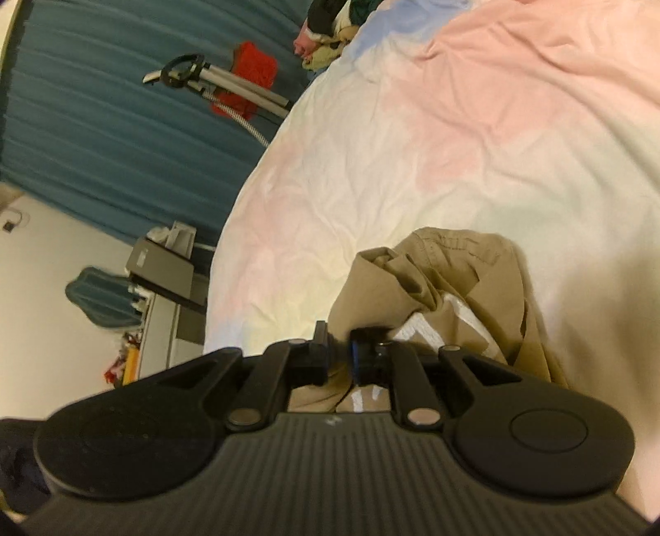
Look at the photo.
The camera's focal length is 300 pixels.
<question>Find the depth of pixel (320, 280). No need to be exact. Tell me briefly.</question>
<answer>About 34 cm.</answer>
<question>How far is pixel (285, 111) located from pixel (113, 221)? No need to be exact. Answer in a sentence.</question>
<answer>It's about 160 cm.</answer>
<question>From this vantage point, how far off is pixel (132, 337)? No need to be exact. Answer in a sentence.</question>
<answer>I'd estimate 137 cm.</answer>
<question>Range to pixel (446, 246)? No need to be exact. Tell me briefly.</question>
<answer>Somewhere near 17 cm.</answer>
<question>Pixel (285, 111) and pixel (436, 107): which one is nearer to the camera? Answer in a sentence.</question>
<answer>It looks like pixel (436, 107) is nearer.</answer>
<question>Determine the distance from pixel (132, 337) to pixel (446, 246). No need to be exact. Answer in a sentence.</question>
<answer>My estimate is 174 cm.</answer>
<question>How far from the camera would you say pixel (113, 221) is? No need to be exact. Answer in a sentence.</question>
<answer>I'd estimate 183 cm.</answer>
